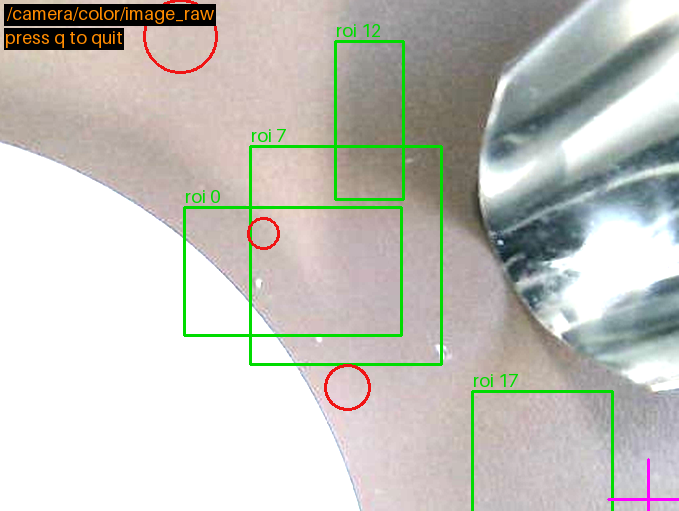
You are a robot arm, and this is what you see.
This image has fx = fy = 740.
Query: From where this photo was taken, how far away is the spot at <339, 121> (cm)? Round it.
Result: 17 cm
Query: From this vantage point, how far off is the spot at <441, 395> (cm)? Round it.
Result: 17 cm
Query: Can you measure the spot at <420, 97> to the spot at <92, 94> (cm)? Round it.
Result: 8 cm
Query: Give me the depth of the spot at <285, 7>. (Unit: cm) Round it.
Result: 18 cm
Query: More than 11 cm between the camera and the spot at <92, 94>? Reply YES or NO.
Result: YES
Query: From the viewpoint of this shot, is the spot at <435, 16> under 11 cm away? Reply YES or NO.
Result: NO
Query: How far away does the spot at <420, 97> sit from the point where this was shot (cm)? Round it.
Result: 17 cm
